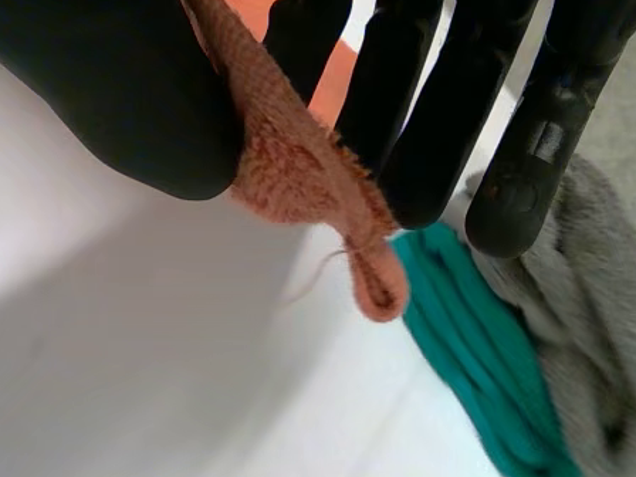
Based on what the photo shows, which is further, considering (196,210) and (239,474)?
(196,210)

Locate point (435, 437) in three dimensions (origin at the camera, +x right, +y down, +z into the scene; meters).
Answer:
(0.064, 0.110, 0.305)

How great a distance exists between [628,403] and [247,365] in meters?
0.180

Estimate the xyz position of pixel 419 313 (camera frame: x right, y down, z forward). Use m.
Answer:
(0.059, 0.043, 0.324)

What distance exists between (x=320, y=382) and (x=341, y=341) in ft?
0.095

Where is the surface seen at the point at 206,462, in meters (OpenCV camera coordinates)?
(-0.044, 0.088, 0.220)

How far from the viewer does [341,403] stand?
27.5 centimetres

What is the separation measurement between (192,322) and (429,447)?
148 millimetres

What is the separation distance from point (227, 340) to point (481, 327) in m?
0.143

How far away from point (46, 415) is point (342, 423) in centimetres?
13.4

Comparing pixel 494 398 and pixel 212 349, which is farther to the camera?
pixel 494 398

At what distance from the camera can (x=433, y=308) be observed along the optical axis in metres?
0.319

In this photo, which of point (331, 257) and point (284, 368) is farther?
point (331, 257)

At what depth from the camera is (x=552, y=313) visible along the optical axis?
0.278 m

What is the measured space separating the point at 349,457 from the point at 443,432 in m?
0.073

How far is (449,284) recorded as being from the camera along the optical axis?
12.33 inches

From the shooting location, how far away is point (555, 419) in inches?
11.37

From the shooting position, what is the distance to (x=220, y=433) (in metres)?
0.229

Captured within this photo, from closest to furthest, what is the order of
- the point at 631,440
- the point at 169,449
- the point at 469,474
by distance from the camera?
the point at 169,449, the point at 631,440, the point at 469,474

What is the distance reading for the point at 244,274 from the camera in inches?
10.84

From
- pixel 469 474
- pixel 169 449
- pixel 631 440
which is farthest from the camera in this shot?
pixel 469 474

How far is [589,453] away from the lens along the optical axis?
26.8cm

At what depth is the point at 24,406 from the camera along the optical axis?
7.50 inches
